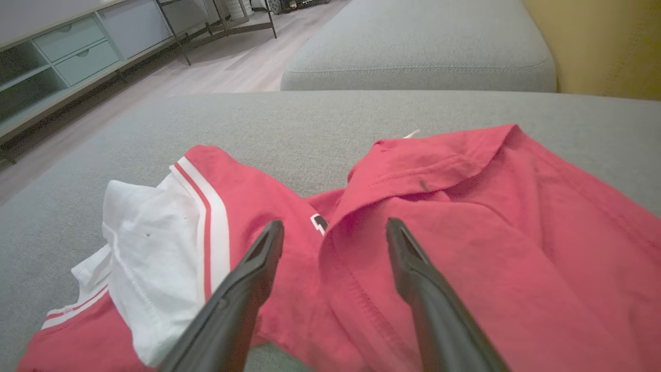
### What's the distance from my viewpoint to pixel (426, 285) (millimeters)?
Roughly 75 millimeters.

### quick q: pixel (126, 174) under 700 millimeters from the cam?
Yes

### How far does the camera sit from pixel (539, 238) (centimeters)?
Roughly 13.8 centimeters from the viewpoint.

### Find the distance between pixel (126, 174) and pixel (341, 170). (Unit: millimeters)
roughly 261 millimeters

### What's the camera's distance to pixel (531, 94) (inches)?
Around 11.0 inches.

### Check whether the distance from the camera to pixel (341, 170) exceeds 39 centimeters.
No

